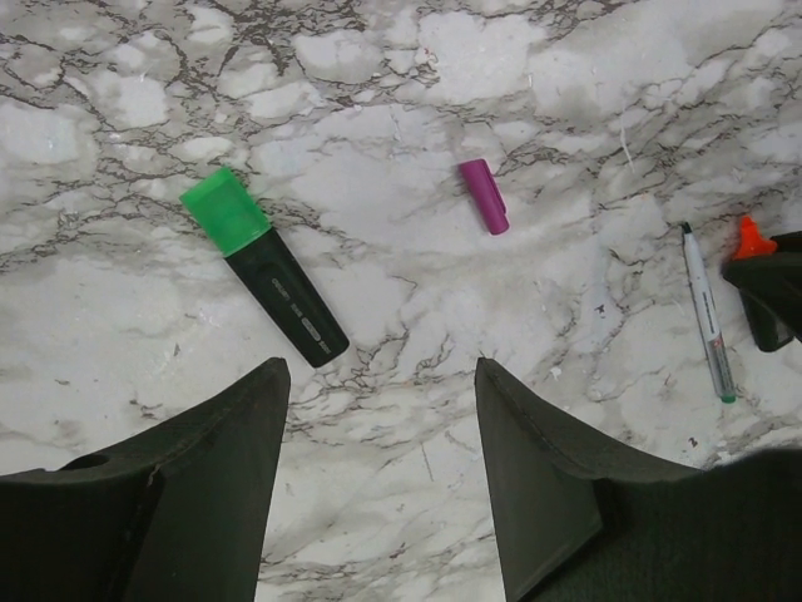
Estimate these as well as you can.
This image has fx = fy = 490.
I'd like the distance from the camera to the purple cap located at column 484, row 196.
25.2 cm
How far should the hand move laterally to line up with the green marker located at column 286, row 301?
5.1 cm left
In which lateral direction, left or right, does the purple cap located at column 484, row 196 sit relative to the gripper?
right
Determine the axial distance between the fingertips and the green marker located at column 286, row 301.
7.5 cm
